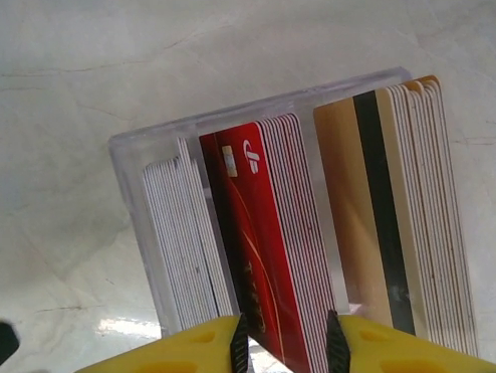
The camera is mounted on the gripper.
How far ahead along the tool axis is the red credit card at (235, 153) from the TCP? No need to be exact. roughly 5 centimetres
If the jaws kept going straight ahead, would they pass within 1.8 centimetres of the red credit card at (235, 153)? no
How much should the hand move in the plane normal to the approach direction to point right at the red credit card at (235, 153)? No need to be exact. left by 2 centimetres / up by 3 centimetres
